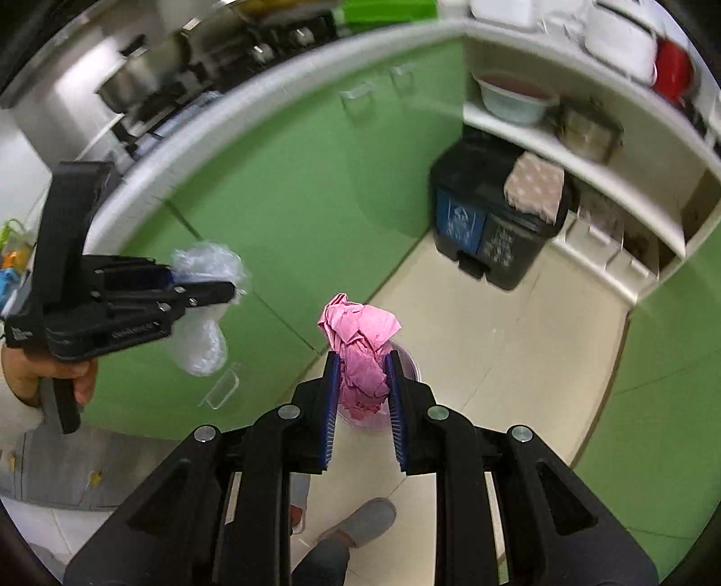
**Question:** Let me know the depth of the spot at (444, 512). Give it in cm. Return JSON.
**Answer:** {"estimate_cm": 4.1}

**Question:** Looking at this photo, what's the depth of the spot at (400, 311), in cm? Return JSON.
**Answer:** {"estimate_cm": 94.2}

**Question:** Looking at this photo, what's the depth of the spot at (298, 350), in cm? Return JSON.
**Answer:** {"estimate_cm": 74.5}

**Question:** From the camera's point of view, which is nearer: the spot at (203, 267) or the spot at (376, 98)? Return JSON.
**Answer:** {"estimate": "spot at (203, 267)"}

